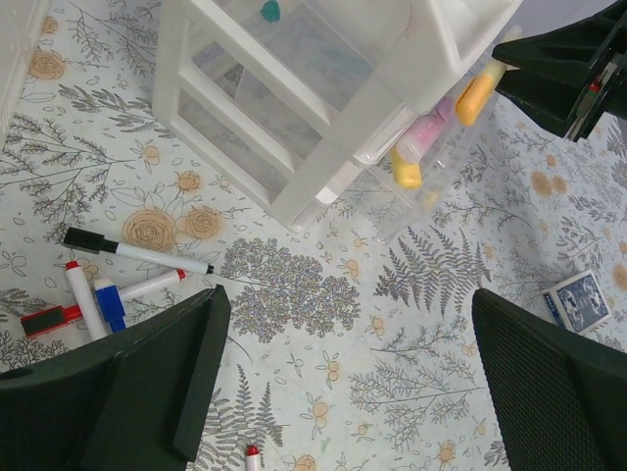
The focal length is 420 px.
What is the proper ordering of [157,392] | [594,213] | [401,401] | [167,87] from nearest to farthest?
[157,392] < [167,87] < [401,401] < [594,213]

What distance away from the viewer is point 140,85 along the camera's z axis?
38.5 centimetres

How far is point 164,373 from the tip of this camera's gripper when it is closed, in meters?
0.067

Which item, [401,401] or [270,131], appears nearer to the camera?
[270,131]

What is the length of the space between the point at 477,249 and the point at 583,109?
0.194 metres

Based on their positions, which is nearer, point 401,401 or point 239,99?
point 239,99

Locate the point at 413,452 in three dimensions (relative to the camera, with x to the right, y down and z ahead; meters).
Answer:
(0.090, 0.194, 0.365)

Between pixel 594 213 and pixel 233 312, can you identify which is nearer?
pixel 233 312

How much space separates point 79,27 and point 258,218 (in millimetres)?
222

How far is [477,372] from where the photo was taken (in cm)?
41.7

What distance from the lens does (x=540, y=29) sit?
606 mm

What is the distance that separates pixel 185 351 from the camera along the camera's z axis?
0.374 feet

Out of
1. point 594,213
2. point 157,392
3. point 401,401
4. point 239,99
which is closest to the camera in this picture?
point 157,392

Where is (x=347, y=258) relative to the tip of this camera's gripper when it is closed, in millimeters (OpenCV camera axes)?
(21, 2, 256)

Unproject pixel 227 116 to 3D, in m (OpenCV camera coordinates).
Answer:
(-0.062, -0.087, 0.317)

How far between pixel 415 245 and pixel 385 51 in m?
0.263

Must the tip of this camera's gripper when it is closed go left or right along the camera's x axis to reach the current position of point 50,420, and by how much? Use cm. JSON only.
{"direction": "left", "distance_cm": 5.1}

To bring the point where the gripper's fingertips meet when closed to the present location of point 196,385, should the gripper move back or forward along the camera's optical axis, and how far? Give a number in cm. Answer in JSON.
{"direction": "back", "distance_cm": 2.8}

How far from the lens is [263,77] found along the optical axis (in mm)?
265

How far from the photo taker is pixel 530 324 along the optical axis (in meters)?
0.099

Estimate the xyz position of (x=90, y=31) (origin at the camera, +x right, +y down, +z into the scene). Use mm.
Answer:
(-192, -176, 384)

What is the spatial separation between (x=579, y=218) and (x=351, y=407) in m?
0.439

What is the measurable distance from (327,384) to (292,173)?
17.9cm

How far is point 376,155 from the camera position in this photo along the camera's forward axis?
26.9 cm

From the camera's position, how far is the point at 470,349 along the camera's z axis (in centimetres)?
42.3

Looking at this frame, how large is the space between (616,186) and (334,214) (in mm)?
517

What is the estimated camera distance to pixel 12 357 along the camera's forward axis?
28.9cm
